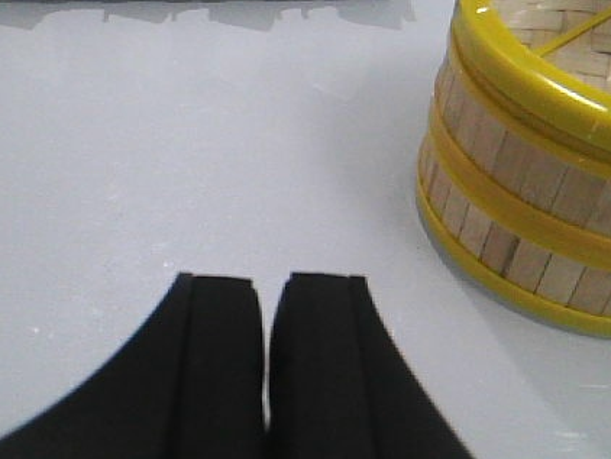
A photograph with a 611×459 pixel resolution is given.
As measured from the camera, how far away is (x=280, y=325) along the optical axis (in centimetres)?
10.6

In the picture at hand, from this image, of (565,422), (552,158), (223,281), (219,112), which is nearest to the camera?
(223,281)

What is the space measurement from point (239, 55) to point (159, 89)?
8.0 centimetres

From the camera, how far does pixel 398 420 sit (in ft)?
0.277

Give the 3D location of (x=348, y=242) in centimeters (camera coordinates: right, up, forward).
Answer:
(2.7, -0.8, 46.3)

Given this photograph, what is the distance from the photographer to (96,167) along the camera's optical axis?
494 millimetres

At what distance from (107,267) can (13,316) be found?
6.0 centimetres

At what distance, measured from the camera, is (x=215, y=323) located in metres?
0.101

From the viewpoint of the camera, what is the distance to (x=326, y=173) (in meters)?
0.505

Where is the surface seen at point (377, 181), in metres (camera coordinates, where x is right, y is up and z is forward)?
(0.051, 0.034, 0.503)

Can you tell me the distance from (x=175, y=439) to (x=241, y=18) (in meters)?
0.601

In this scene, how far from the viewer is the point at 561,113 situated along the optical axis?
0.343m

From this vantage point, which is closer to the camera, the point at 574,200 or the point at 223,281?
the point at 223,281

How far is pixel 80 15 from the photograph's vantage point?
627mm

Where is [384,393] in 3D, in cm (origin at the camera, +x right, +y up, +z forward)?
(0.9, -2.0, 8.9)

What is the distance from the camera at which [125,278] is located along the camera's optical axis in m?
0.429

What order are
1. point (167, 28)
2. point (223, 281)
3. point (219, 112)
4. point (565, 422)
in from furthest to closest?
point (167, 28) → point (219, 112) → point (565, 422) → point (223, 281)

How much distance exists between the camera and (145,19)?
629 mm

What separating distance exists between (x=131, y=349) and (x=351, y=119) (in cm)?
47.1

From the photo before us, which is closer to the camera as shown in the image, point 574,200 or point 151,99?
point 574,200

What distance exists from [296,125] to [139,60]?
6.09 inches

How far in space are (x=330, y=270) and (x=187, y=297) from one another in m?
0.343
